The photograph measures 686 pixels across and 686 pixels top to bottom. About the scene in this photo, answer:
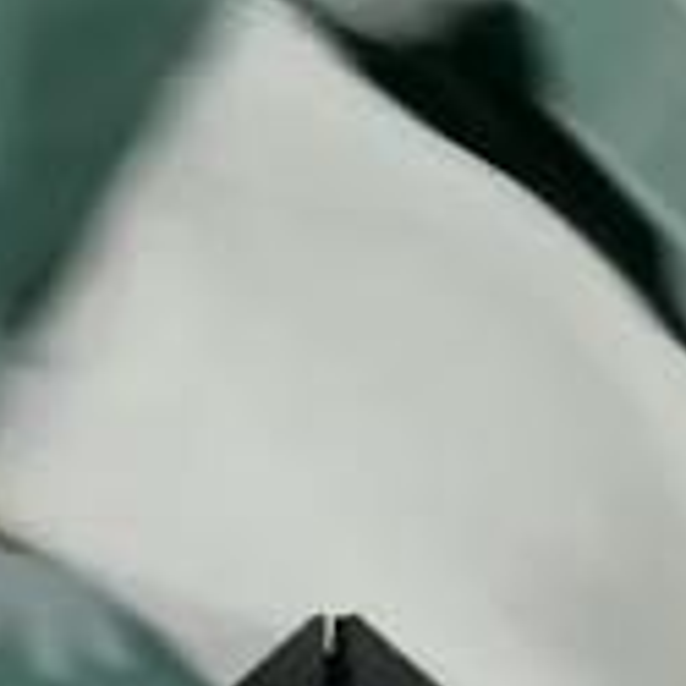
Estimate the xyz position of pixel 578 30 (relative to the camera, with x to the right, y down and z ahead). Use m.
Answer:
(0.077, -0.102, 0.419)

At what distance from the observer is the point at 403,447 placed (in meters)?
0.415

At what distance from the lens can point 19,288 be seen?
41.5cm

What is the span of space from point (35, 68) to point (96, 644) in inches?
7.76

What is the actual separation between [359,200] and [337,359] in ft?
0.169

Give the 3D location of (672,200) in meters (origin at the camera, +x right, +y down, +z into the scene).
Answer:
(0.112, -0.048, 0.432)

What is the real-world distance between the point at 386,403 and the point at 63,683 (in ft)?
0.505

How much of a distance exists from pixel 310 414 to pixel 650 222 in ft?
0.439

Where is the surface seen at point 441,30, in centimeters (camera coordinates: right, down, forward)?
(3.2, -10.1, 41.5)

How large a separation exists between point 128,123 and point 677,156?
0.183 metres

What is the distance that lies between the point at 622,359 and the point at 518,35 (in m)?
0.111

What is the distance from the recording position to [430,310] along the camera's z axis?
1.346ft

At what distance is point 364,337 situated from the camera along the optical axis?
1.343ft

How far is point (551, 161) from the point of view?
42.6cm

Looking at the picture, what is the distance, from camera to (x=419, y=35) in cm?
41.4

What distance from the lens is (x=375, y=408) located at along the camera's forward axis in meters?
0.412

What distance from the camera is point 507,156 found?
1.386 ft

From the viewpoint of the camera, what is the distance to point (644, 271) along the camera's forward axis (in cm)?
43.5
